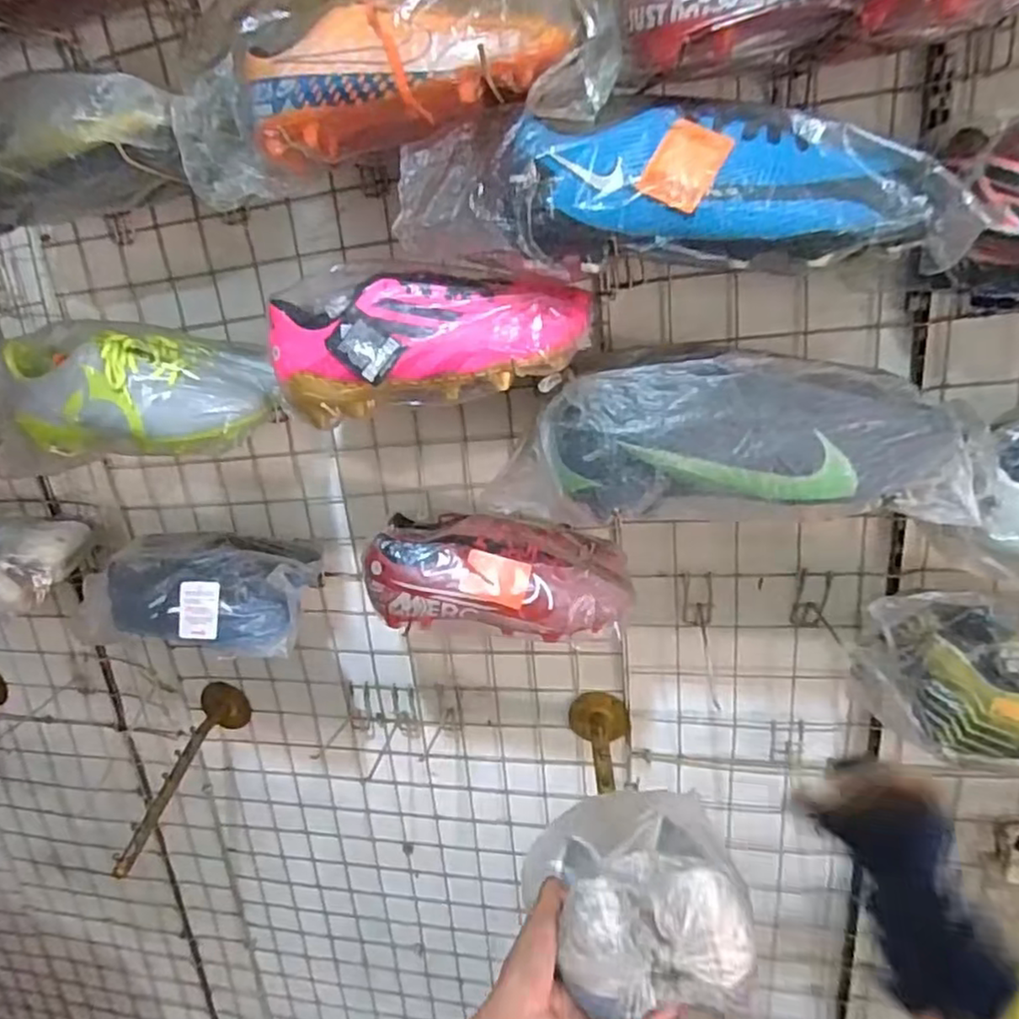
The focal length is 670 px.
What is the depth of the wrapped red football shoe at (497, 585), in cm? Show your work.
Edges: (361, 564), (632, 587)
Physical size parallel to the image plane ≈ 25.4 cm
Apparent size = √((632 - 361)² + (587 - 564)²) = 272 px
Depth = focal length × physical size / apparent size = 670 × 25.4 / 272 = 62.6 cm
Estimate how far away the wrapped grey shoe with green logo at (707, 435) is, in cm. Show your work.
Edges: (497, 476), (993, 473)
Physical size parallel to the image plane ≈ 36.9 cm
Apparent size = √((993 - 497)² + (476 - 473)²) = 496 px
Depth = focal length × physical size / apparent size = 670 × 36.9 / 496 = 49.8 cm
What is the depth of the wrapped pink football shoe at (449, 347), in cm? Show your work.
Edges: (270, 360), (591, 295)
Physical size parallel to the image plane ≈ 26.3 cm
Apparent size = √((591 - 270)² + (360 - 295)²) = 328 px
Depth = focal length × physical size / apparent size = 670 × 26.3 / 328 = 53.7 cm
